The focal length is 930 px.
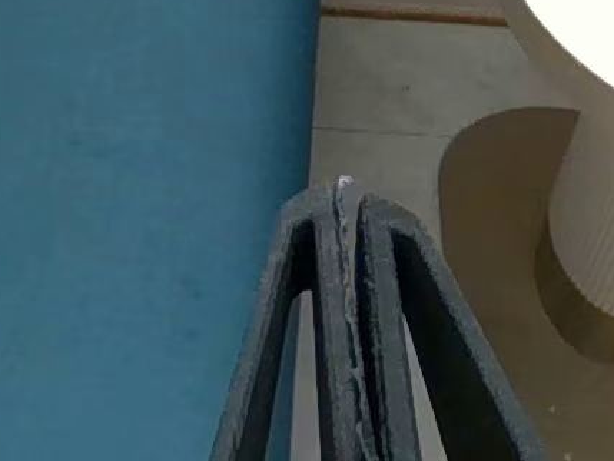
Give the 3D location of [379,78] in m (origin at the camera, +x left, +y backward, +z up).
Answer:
(-0.117, -1.573, 0.254)

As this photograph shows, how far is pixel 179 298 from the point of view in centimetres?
62.3

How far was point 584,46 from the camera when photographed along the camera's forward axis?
0.391m

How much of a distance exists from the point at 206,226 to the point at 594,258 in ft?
1.862

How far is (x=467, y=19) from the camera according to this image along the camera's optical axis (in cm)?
169.0

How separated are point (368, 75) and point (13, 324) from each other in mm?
1075

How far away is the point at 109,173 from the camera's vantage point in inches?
27.56

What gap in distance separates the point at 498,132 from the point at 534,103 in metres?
0.115

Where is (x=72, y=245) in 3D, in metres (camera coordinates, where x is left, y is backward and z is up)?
(0.166, -0.646, -0.011)

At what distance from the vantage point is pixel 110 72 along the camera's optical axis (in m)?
0.783

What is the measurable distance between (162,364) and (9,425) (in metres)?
0.101

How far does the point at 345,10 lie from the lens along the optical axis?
1682mm

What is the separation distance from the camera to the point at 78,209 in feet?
2.202

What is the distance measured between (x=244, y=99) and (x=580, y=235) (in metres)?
0.497

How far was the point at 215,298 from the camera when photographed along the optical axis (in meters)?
0.627

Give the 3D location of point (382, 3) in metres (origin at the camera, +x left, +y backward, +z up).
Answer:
(-0.129, -1.668, 0.401)

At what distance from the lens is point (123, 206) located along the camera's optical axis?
26.66 inches
